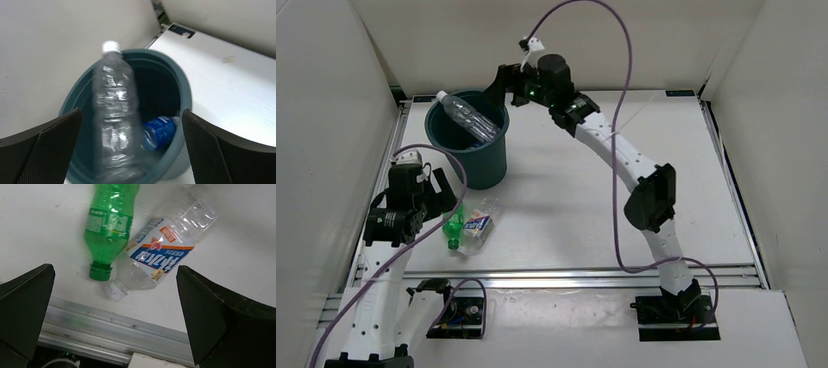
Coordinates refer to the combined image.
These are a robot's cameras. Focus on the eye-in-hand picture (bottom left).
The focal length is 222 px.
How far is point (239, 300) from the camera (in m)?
0.09
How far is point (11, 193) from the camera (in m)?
0.31
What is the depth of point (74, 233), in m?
0.33
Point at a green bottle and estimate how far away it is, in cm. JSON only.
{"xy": [109, 217], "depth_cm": 27.7}
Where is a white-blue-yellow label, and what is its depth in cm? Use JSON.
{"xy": [162, 251], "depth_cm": 28.5}
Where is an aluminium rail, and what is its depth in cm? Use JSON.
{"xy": [115, 319], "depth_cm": 35.9}
